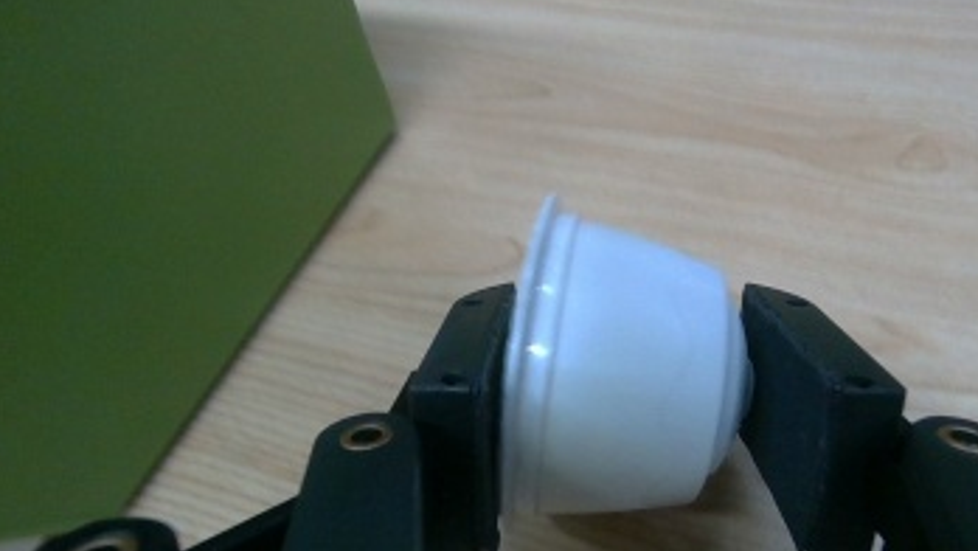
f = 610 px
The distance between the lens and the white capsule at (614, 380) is 3.1 in.
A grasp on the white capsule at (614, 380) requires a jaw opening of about 1.3 in.
